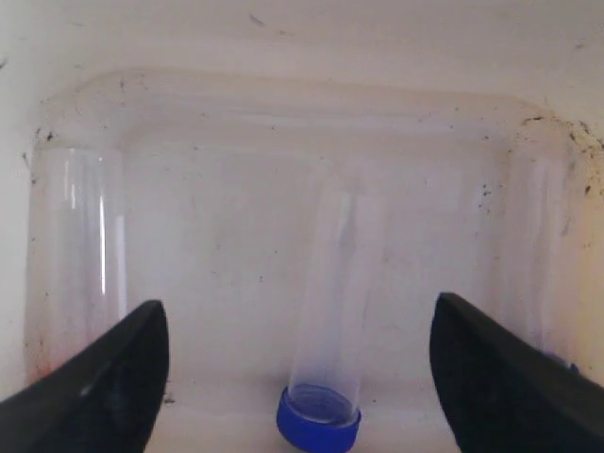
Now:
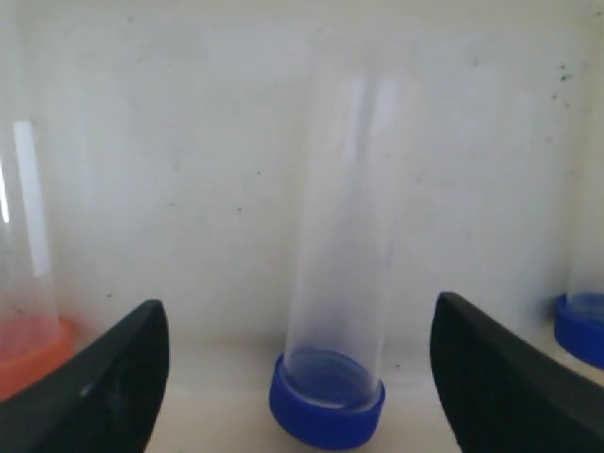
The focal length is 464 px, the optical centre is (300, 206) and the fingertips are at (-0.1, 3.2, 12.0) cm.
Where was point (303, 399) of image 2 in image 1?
[301, 416]
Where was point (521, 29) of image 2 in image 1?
[456, 161]
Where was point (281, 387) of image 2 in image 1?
[286, 408]
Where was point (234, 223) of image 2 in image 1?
[256, 288]
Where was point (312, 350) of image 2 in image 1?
[308, 385]
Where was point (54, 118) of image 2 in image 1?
[140, 213]
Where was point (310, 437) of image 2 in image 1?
[306, 444]
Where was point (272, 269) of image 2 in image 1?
[281, 323]
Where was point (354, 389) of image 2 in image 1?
[338, 411]
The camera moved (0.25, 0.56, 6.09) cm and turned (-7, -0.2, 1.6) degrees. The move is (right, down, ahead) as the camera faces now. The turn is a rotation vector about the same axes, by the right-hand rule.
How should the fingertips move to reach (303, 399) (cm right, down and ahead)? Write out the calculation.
Same point in image 1: (301, 416)
Lens distortion: small
Without the rotation = (301, 416) rotated by (7, 0.2, -1.6) degrees = (307, 351)
Shift in y = 351 - 399 = -48 px
Pixels from centre = 351 - 206 = 145 px
Depth = (focal length * move down - pixels from centre * move ahead) / shift = (464 * 0.56 - 145 * 6.09) / (-48) = (259.84 - 883.05) / (-48) = -623.21 / (-48) = 13.0 cm
Right of the camera = (x - centre x) * depth / focal length = (303 - 300) * 13.0 / 464 = 0.1 cm
Down from the camera = (y - centre y) * depth / focal length = (399 - 206) * 13.0 / 464 = 5.4 cm
From the fingertips = (right, down, depth) - fingertips = (0.1, 5.4, 13.0) - (-0.1, 3.2, 12.0) = (0.2, 2.2, 1.0) cm
Between the fingers? no
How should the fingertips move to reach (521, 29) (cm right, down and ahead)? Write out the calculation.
Same point in image 1: (456, 161)
Lens distortion: small
Without the rotation = (456, 161) rotated by (7, 0.2, -1.6) degrees = (459, 98)
Shift in y = 98 - 29 = 69 px
Pixels from centre = 98 - 206 = -108 px
Depth = (focal length * move down - pixels from centre * move ahead) / shift = (464 * 0.56 - (-108) * 6.09) / 69 = (259.84 - (-657.72)) / 69 = 917.56 / 69 = 13.3 cm
Right of the camera ≈ 6.2 cm
Down from the camera ≈ -5.0 cm
From the fingertips = (right, down, depth) - fingertips = (6.2, -5.0, 13.3) - (-0.1, 3.2, 12.0) = (6.3, -8.2, 1.3) cm
Between the fingers? no
